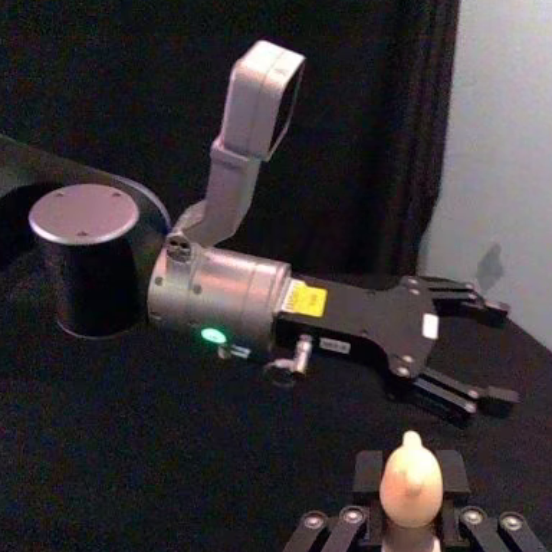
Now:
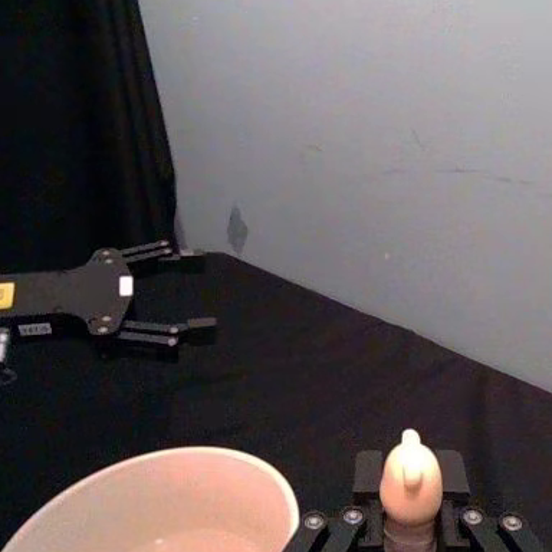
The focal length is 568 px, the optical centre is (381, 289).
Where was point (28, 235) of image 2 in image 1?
[294, 217]
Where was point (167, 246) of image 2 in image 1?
[471, 291]
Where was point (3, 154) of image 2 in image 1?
[299, 140]
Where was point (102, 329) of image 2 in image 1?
[403, 370]
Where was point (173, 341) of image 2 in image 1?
[471, 407]
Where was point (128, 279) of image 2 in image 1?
[433, 319]
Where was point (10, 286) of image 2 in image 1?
[323, 294]
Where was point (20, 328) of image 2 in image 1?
[322, 340]
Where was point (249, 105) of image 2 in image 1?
[551, 147]
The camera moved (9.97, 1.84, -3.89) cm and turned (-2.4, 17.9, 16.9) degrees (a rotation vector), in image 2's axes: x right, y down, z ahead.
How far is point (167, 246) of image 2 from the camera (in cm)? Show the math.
In image 1: (471, 291)
Lens distortion: small
Without the rotation = (471, 291) rotated by (2.4, -17.9, -16.9) degrees = (288, 267)
Shift in x = 288 - 167 = 121 px
Pixels from centre = 288 - 381 = -93 px
Depth = (focal length × move right - pixels from centre × move ahead) / shift = (568 × 9.97 - (-93) × (-3.89)) / 121 = (5662.96 - 361.77) / 121 = 5301.19 / 121 = 43.8 cm
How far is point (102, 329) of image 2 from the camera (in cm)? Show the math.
In image 1: (403, 370)
Lens distortion: small
Without the rotation = (403, 370) rotated by (2.4, -17.9, -16.9) degrees = (245, 365)
Shift in x = 245 - 102 = 143 px
Pixels from centre = 245 - 381 = -136 px
Depth = (focal length × move right - pixels from centre × move ahead) / shift = (568 × 9.97 - (-136) × (-3.89)) / 143 = (5662.96 - 529.04) / 143 = 5133.92 / 143 = 35.9 cm
